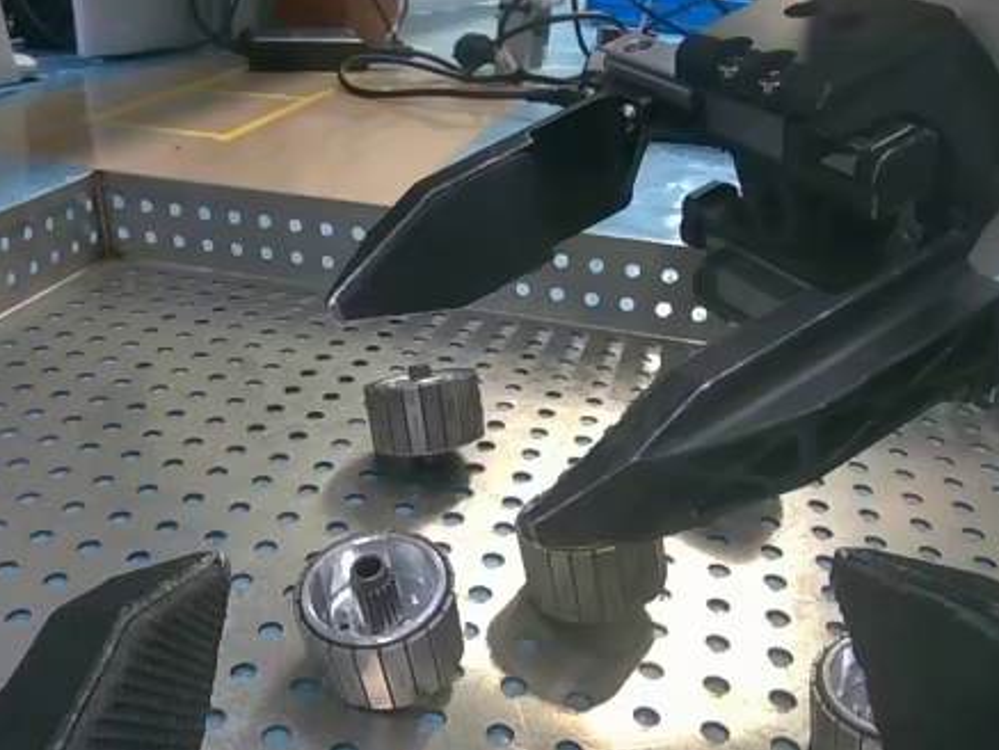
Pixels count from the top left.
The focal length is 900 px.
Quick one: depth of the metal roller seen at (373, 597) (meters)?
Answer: Roughly 0.188 meters.
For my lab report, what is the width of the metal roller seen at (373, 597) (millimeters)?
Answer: I'd estimate 31 millimeters.
